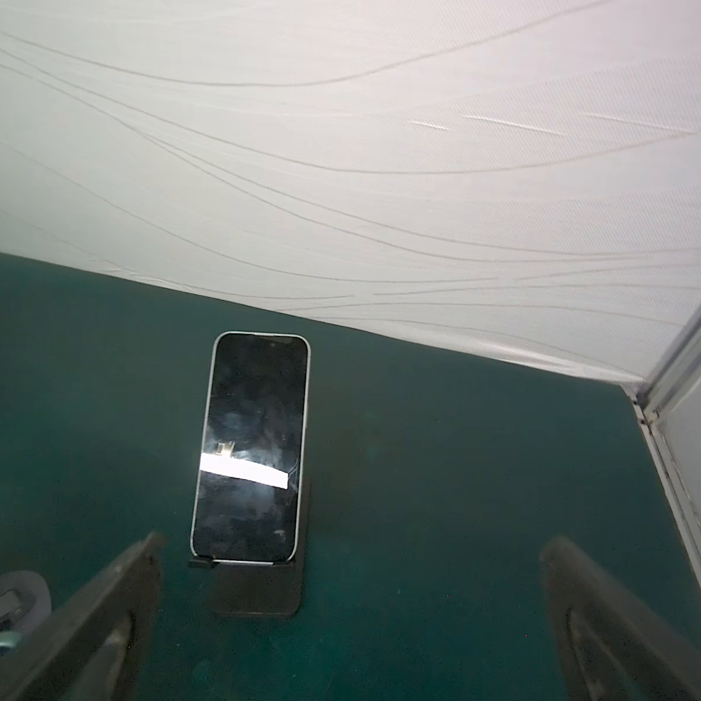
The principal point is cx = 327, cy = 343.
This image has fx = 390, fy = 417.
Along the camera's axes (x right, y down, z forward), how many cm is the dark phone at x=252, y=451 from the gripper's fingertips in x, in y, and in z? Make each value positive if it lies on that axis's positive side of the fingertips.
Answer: (-7.0, 2.5, 18.3)
